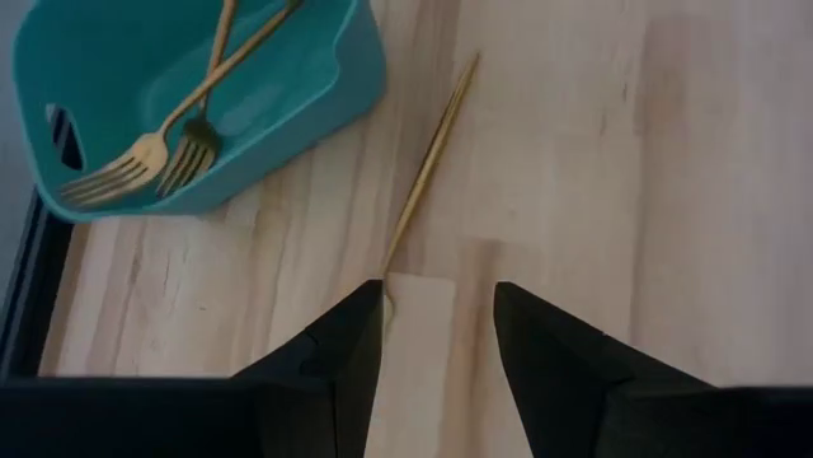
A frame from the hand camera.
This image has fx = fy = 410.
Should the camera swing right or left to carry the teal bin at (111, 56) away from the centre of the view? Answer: right
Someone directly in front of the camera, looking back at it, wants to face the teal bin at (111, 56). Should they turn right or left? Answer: right
